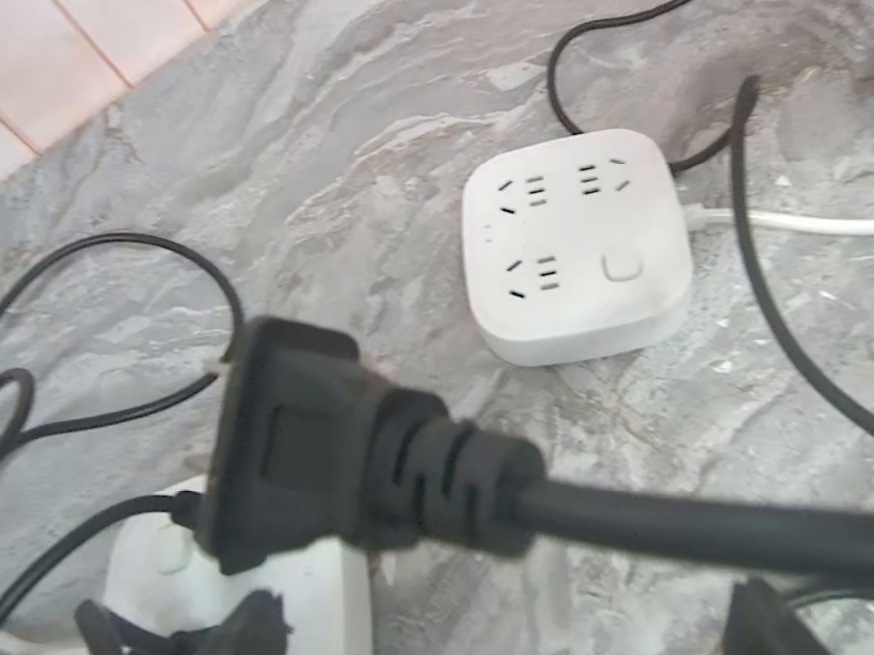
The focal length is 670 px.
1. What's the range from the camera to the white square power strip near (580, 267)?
28.1 cm
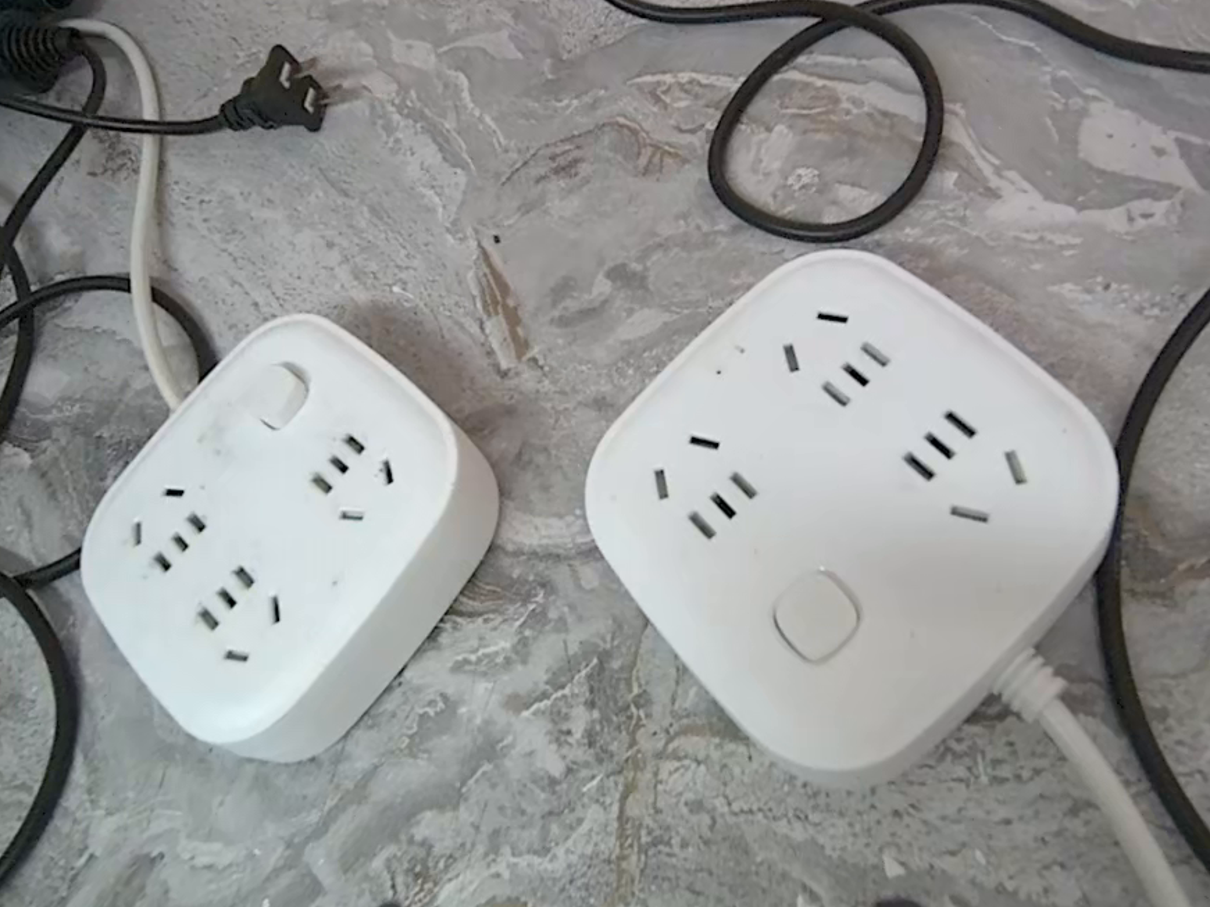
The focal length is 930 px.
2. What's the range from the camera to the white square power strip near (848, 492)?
20.7 cm
